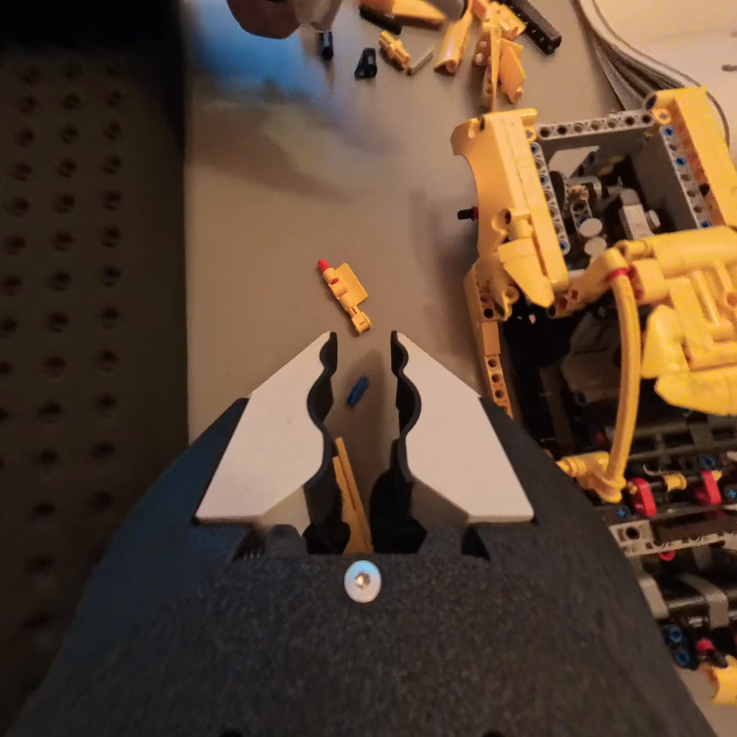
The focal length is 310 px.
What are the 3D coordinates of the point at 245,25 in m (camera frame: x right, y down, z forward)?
(-0.069, -0.193, 0.174)

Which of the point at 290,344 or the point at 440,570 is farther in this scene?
the point at 290,344

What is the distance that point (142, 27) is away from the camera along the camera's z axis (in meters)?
0.18

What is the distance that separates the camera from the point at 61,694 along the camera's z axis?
1.65 inches

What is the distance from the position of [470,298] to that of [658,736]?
0.15 m

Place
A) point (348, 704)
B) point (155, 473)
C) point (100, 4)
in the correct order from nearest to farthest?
point (348, 704)
point (155, 473)
point (100, 4)

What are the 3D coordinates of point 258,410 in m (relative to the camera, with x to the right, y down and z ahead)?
(-0.032, 0.012, 0.090)

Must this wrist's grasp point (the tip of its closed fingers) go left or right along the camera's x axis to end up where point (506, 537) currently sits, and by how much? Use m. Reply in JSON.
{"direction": "right", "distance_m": 0.027}

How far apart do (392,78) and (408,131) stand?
42 mm

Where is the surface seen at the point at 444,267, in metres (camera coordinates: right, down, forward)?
(0.043, -0.058, 0.176)

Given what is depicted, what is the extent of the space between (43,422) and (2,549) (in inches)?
2.08

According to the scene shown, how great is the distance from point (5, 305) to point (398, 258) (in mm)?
196

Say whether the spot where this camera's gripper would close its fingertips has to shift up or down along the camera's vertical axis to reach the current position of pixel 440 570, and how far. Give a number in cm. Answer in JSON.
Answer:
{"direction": "down", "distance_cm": 4.8}

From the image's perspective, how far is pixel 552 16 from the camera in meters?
0.21

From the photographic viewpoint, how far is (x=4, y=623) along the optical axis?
124mm

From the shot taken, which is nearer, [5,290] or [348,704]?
[348,704]

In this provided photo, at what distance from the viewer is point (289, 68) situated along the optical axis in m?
0.20

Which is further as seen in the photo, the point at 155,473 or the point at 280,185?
the point at 280,185

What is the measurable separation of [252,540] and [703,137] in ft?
0.76

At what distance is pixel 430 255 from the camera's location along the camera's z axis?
0.18 meters

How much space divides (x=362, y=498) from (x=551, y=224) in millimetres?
149

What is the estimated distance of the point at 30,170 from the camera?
0.531ft

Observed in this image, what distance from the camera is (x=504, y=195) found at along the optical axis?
133mm

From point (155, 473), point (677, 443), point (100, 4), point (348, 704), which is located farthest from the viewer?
point (100, 4)

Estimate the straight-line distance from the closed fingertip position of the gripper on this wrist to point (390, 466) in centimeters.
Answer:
6.6

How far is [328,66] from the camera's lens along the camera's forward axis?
0.659 feet

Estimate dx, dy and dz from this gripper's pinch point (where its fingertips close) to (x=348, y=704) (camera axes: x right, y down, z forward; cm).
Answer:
(-0.2, 5.7, -11.4)
